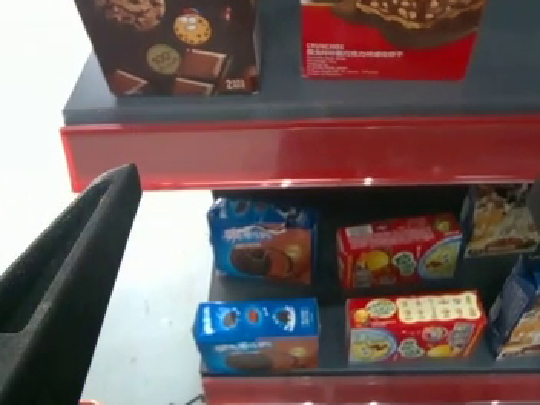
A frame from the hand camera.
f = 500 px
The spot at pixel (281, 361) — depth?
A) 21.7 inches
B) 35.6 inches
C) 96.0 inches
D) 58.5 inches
A) 21.7 inches

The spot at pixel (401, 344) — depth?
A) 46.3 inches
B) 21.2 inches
B) 21.2 inches

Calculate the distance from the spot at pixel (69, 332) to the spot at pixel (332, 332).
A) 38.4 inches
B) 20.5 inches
B) 20.5 inches

